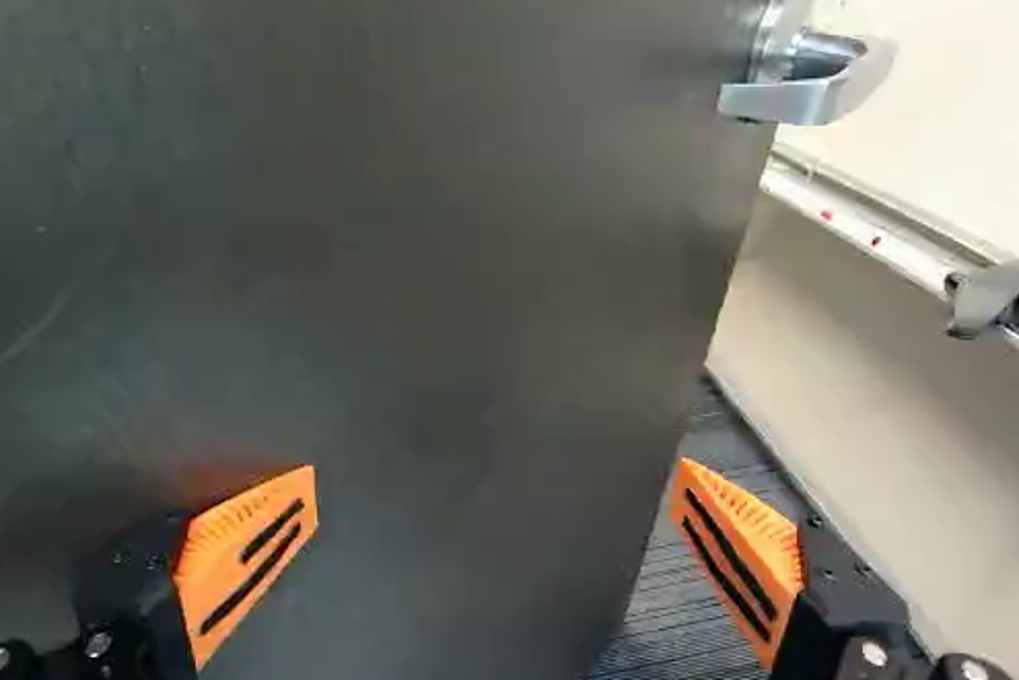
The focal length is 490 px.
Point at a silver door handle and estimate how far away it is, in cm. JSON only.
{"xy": [818, 91], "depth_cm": 25.1}
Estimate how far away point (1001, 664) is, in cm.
78.9
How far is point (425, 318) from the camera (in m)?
0.20
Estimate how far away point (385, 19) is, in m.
0.14
